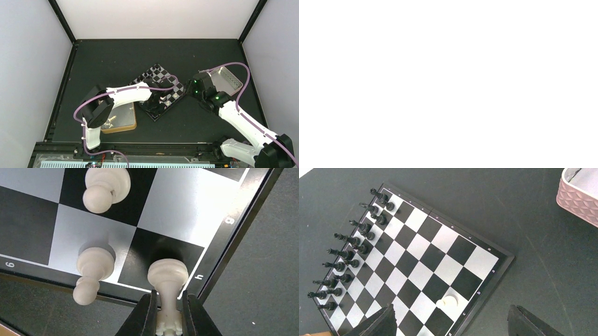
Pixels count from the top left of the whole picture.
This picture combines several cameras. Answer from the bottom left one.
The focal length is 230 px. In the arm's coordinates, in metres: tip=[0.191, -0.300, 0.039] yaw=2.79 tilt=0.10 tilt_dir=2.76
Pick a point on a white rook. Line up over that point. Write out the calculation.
White rook: pixel (168, 277)
Going straight down, the gripper lands at: (170, 304)
Error right in the image ≈ 0.000 m
Error up in the image ≈ 0.011 m
Image right, in the arm's axes = (cos(yaw), sin(yaw)) = (cos(2.79), sin(2.79)) = (-0.939, 0.344)
Image up, in the arm's axes = (-sin(yaw), cos(yaw)) = (-0.344, -0.939)
Move = error right × image right + error up × image up = 0.000 × (-0.939, 0.344) + 0.011 × (-0.344, -0.939) = (-0.004, -0.010) m
New position = tip + move = (0.191, -0.300) + (-0.004, -0.010) = (0.187, -0.310) m
Distance to move = √((-0.004)² + (-0.010)²) = 0.011 m
Lined up already (within 0.02 m)? 0.011 < 0.02, so yes
